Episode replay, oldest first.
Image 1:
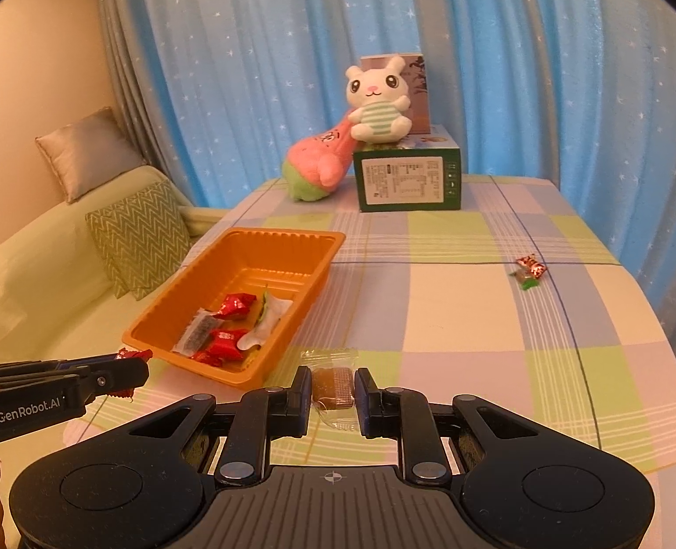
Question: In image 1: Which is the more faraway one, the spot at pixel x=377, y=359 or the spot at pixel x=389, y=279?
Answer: spot at pixel x=389, y=279

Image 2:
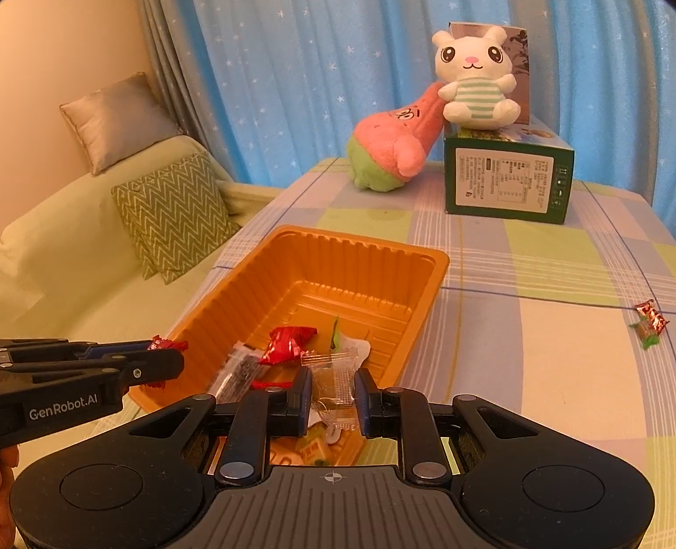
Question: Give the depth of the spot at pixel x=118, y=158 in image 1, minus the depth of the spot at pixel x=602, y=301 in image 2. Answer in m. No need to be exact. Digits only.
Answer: 0.89

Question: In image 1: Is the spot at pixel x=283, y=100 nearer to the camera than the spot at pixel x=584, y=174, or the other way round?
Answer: spot at pixel x=584, y=174

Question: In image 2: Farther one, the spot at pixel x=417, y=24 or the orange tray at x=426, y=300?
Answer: spot at pixel x=417, y=24

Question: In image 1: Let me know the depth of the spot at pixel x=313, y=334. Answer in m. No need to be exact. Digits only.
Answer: 0.41

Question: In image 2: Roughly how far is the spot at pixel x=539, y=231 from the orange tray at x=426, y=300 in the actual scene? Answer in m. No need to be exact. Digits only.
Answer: 0.29

